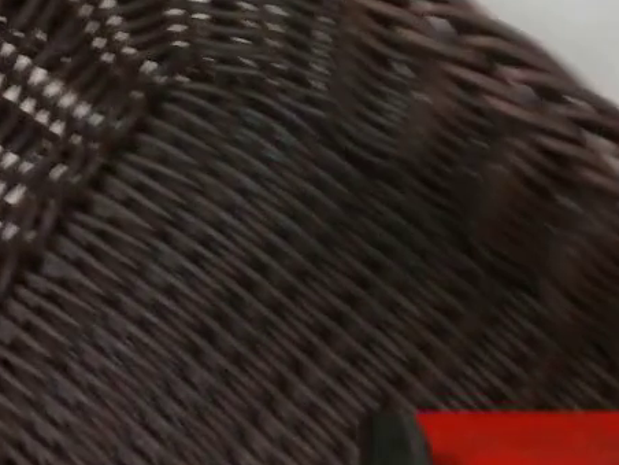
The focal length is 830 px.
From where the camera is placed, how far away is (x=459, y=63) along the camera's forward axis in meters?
0.185

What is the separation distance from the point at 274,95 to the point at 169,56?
29mm

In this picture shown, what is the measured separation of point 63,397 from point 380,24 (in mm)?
123

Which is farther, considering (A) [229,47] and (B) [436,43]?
(A) [229,47]

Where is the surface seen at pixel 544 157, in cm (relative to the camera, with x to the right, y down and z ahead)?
(5.2, -1.7, 18.8)

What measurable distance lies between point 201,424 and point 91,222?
6.1cm

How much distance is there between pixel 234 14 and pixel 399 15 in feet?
0.161

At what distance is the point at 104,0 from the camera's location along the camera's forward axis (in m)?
0.195

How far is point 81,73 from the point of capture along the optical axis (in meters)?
0.202

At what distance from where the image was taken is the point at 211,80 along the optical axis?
22.5cm

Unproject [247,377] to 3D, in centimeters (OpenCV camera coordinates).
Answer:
(-1.6, 3.8, 21.6)

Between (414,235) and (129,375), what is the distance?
0.083 m

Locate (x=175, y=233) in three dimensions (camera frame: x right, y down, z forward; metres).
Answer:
(-0.036, 0.000, 0.221)

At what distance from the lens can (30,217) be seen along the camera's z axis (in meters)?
0.214

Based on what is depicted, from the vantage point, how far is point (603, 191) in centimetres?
18.3

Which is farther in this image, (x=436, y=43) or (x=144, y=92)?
(x=144, y=92)

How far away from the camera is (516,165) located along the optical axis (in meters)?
0.196

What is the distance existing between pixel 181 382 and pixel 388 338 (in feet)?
0.180

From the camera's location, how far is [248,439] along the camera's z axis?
0.214 metres

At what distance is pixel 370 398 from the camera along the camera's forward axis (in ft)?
0.703

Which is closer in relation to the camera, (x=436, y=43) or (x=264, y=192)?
(x=436, y=43)
